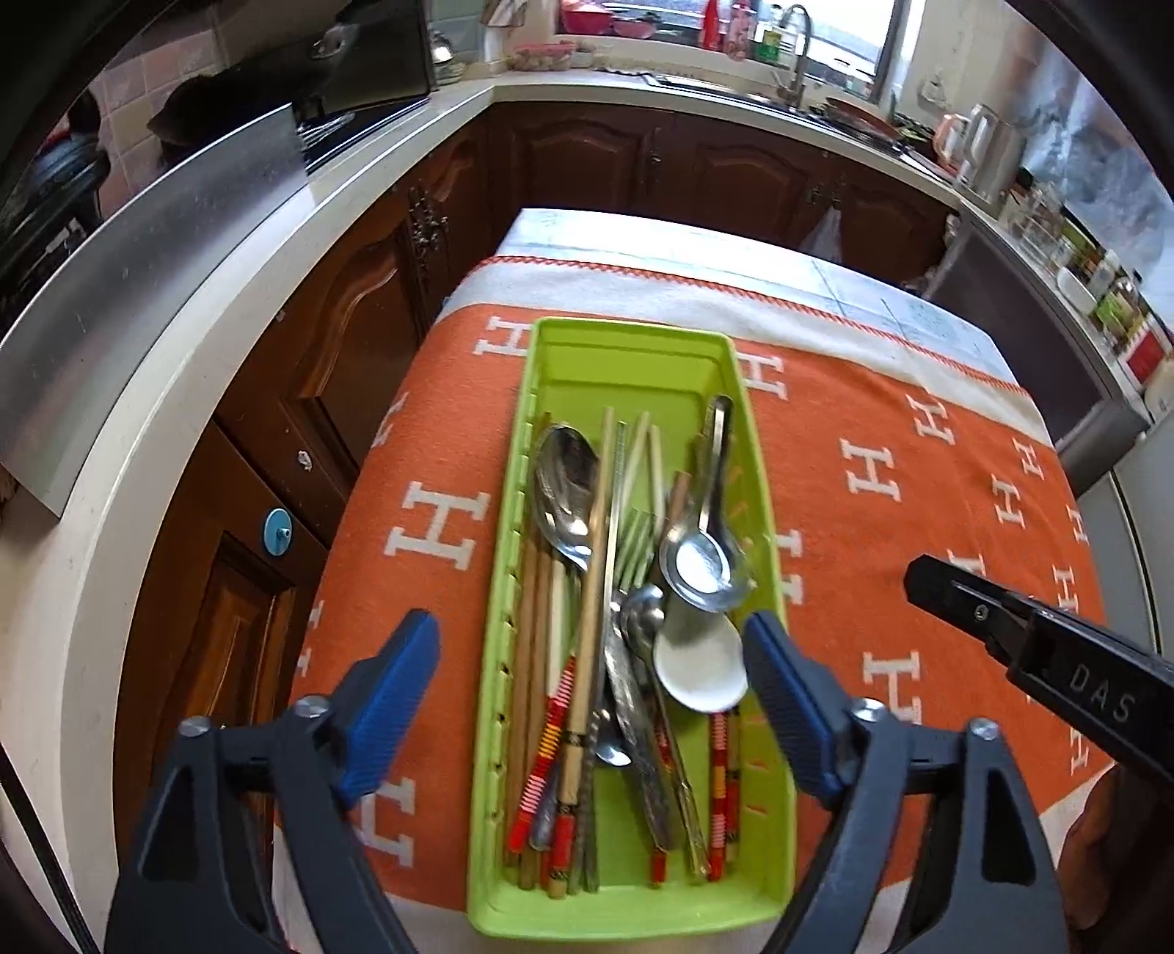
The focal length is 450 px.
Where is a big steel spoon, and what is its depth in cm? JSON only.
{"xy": [566, 485], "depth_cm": 21.5}
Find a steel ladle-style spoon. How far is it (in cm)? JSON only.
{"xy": [701, 566], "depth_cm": 19.8}
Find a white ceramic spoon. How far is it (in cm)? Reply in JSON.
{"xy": [698, 665], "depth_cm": 18.1}
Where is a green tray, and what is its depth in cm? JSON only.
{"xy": [723, 382], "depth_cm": 25.4}
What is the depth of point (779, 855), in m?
0.12
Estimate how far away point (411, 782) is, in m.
0.16
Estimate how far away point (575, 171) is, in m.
0.76
